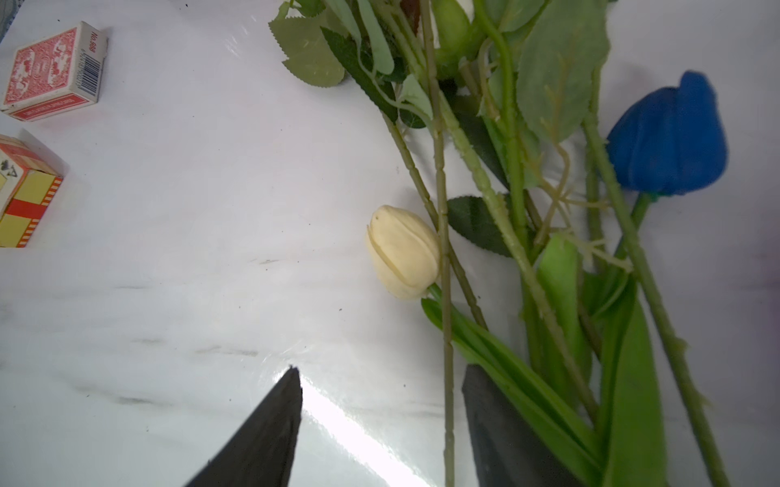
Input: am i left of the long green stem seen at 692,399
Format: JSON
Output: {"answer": true}
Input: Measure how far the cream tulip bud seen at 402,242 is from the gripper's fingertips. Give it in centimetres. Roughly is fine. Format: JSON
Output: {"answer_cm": 5}
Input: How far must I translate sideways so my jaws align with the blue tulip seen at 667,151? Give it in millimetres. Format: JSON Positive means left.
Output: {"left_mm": -106}
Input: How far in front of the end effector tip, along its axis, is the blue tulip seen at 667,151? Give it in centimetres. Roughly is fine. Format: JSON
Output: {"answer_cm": 4}
